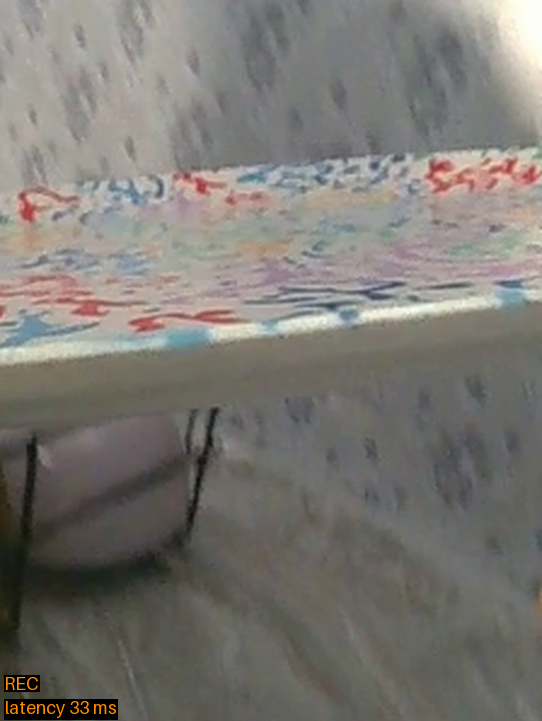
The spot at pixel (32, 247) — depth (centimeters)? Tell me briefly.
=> Roughly 19.6 cm from the viewpoint.
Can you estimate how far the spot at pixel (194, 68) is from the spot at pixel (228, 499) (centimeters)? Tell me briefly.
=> Just about 26.6 cm.
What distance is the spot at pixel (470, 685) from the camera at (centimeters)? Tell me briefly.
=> The spot at pixel (470, 685) sits about 41.2 cm away.
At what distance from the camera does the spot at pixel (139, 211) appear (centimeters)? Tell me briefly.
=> Estimated at 23.1 cm.
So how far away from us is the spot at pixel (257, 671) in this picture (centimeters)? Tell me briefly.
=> 40.9 cm.
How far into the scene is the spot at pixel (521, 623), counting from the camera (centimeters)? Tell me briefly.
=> 45.8 cm, roughly.
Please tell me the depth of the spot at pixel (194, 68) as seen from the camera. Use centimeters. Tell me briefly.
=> 58.9 cm.
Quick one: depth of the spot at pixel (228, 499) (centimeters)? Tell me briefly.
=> About 52.9 cm from the camera.
